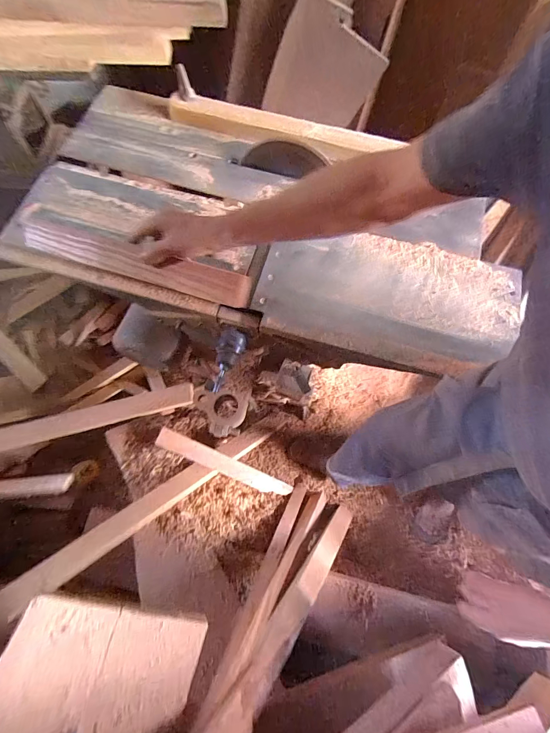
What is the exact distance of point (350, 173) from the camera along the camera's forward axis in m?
0.372

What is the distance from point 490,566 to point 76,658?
119.5 centimetres

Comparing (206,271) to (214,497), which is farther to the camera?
(214,497)

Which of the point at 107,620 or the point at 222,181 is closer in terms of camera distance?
the point at 107,620

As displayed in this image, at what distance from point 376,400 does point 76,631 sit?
1.009 metres

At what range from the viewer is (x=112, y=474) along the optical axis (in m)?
1.157

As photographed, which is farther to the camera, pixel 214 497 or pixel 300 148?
pixel 214 497

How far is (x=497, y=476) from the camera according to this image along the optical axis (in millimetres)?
426

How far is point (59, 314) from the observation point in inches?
51.54

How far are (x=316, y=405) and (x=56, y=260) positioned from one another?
2.625ft

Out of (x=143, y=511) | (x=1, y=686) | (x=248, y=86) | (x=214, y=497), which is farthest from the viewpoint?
(x=248, y=86)

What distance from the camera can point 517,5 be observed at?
839mm

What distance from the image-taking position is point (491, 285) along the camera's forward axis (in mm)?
627

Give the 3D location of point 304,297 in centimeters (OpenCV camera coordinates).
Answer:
(5.6, -12.8, 60.9)

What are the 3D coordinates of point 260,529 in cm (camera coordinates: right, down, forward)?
(-4.1, 48.0, 96.1)

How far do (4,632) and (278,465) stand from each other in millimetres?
745

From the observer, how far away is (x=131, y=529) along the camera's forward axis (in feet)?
2.703

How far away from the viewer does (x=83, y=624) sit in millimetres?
491

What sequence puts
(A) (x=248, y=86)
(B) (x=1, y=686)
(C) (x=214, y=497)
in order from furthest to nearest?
(A) (x=248, y=86)
(C) (x=214, y=497)
(B) (x=1, y=686)

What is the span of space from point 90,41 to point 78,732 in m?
1.462

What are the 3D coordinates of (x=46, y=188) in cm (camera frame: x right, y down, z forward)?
(-47.6, -37.1, 68.0)

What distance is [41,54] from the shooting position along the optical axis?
90.6 centimetres

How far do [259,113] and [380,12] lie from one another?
0.557 metres
